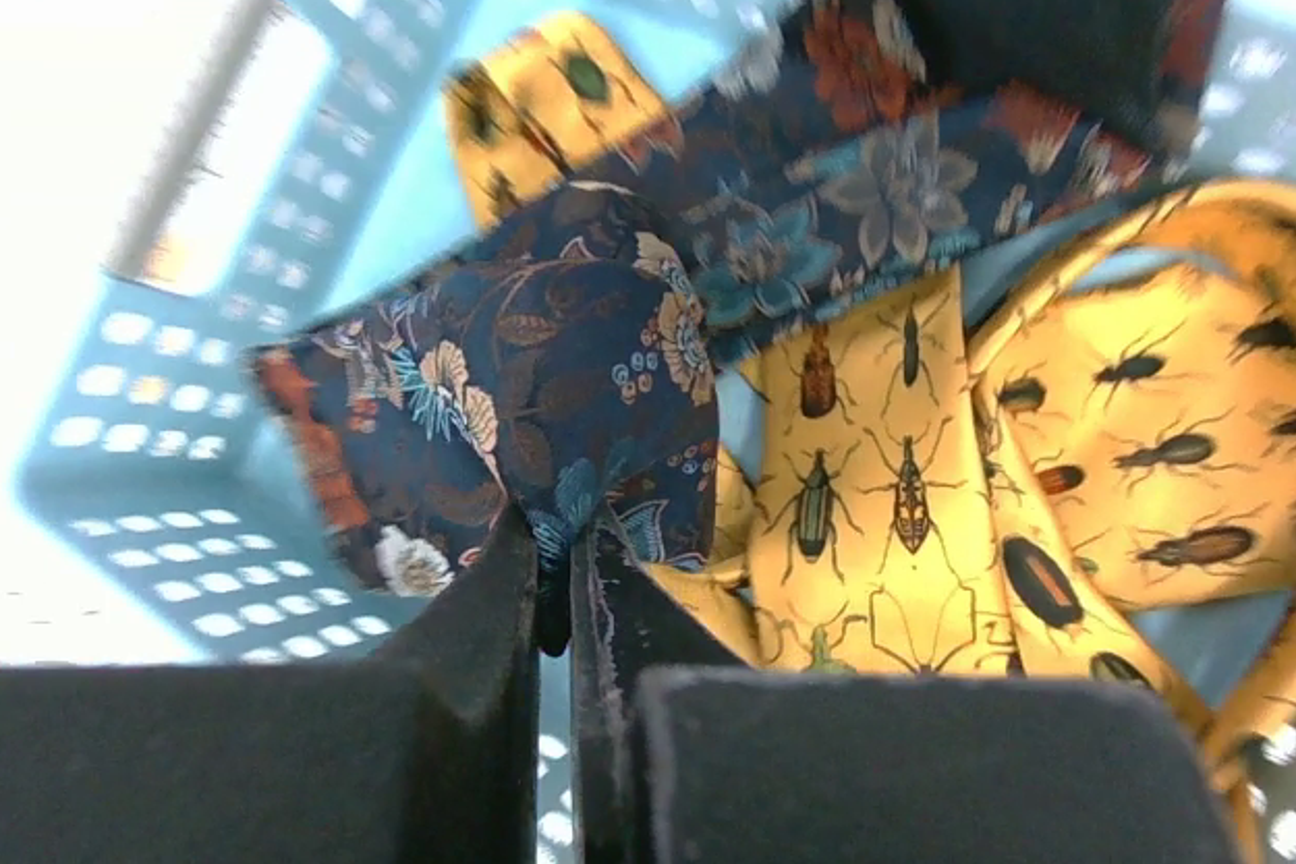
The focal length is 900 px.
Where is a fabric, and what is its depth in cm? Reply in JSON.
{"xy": [548, 102], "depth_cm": 24.3}
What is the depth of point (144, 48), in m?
0.268
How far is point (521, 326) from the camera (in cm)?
12.2
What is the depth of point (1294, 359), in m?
0.204
